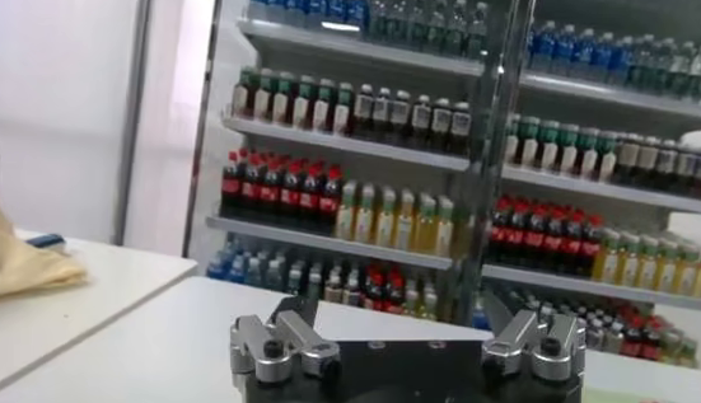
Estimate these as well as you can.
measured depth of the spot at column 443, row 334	2.1 feet
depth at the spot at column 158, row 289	2.1 feet
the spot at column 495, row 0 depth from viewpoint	4.8 feet
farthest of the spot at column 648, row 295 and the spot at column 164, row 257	the spot at column 648, row 295
